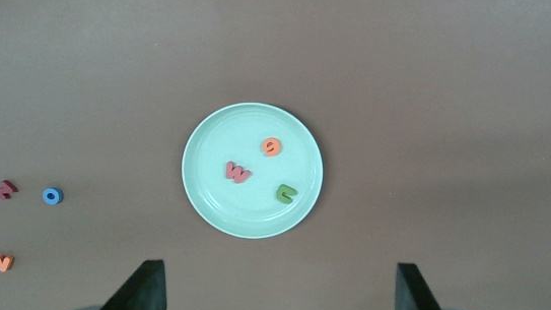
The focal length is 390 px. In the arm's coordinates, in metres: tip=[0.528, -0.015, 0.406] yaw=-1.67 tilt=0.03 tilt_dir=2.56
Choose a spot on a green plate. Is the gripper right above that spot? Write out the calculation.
Green plate: pixel (211, 163)
Spot straight below the gripper: (303, 131)
Gap right in the image ≈ -0.136 m
Gap up in the image ≈ -0.050 m
Image right, in the arm's axes = (cos(yaw), sin(yaw)) = (cos(-1.67), sin(-1.67)) = (-0.099, -0.995)
Image up, in the arm's axes = (-sin(yaw), cos(yaw)) = (0.995, -0.099)
Move = gap right × image right + gap up × image up = -0.136 × (-0.099, -0.995) + (-0.050) × (0.995, -0.099) = (-0.036, 0.140) m
New position = tip + move = (0.528, -0.015) + (-0.036, 0.140) = (0.492, 0.125) m
Length of the move = √((-0.036)² + 0.140²) = 0.145 m
Lined up (within 0.02 m)? 0.145 ≥ 0.02, so no
